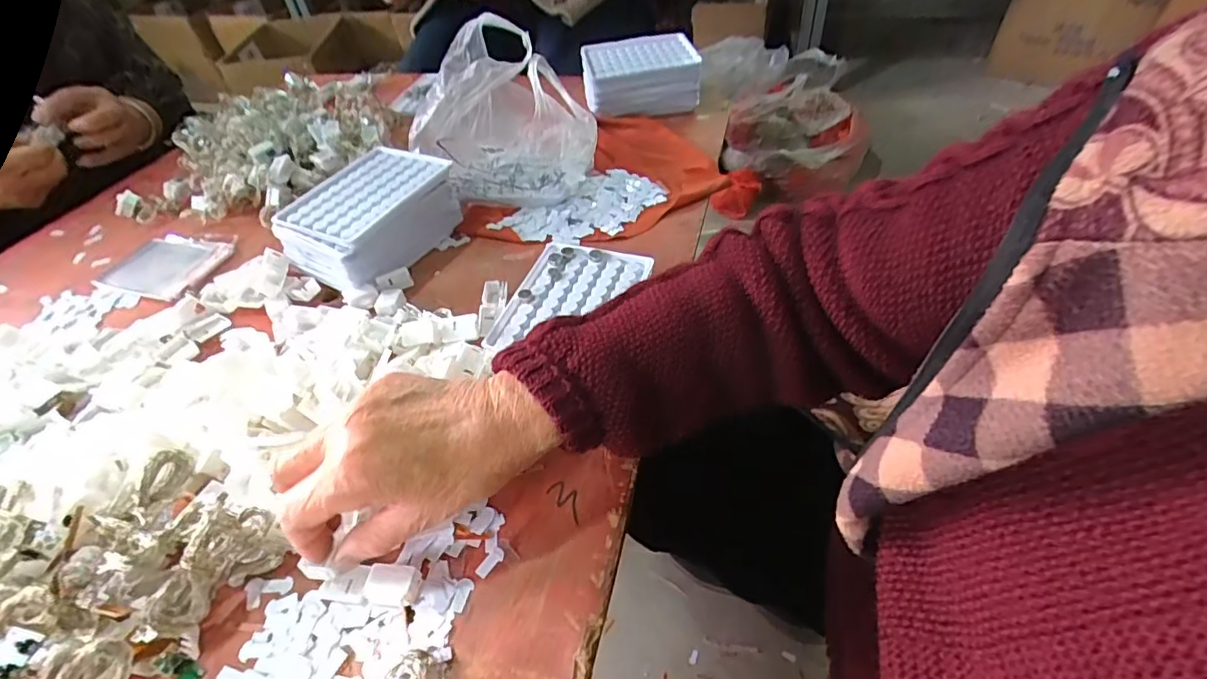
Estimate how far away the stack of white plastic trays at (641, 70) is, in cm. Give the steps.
Opposite edges: (582, 74), (701, 74)
Actual span ≈ 14.6 cm
Apparent span = 701 − 582 = 119 px
Focal length ≈ 550 px
Depth = focal length × actual span ÷ apparent span = 550 × 14.6 ÷ 119 = 67.5 cm
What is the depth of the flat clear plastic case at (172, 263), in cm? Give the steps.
Opposite edges: (93, 282), (233, 243)
Actual span ≈ 13.8 cm
Apparent span = √((233 − 93)² + (282 − 243)²) = 145 px
Depth = focal length × actual span ÷ apparent span = 550 × 13.8 ÷ 145 = 52.3 cm
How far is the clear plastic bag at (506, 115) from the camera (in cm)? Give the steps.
Opposite edges: (443, 55), (578, 189)
Actual span ≈ 19.3 cm
Apparent span = √((578 − 443)² + (189 − 55)²) = 190 px
Depth = focal length × actual span ÷ apparent span = 550 × 19.3 ÷ 190 = 55.9 cm
